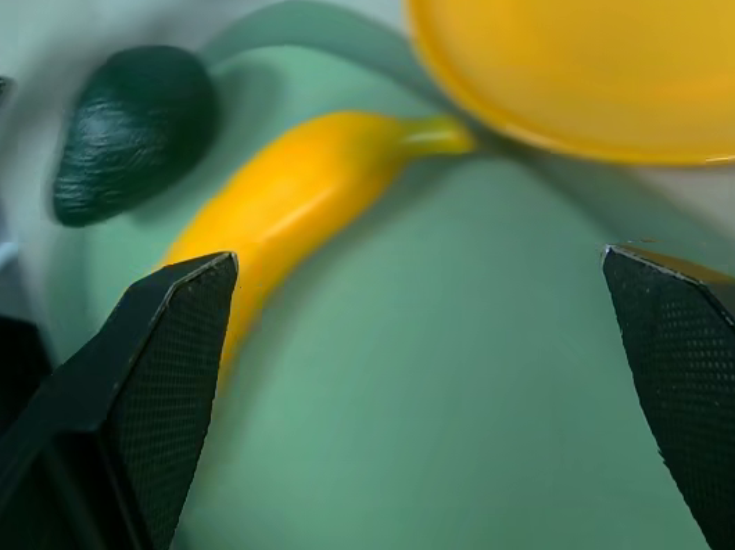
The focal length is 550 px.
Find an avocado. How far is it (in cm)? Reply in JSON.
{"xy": [140, 129], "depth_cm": 21.7}
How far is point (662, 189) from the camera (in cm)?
15.6
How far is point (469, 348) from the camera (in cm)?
16.1
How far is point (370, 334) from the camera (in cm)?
17.8
